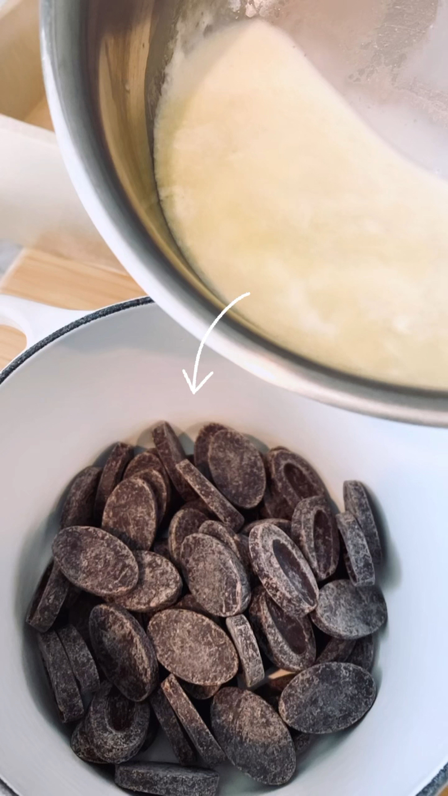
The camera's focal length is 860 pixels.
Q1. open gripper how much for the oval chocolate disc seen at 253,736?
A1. ~0.7in

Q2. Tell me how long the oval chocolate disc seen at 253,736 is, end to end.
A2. ~1.1in

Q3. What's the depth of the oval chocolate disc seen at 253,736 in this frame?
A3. ~8.7in

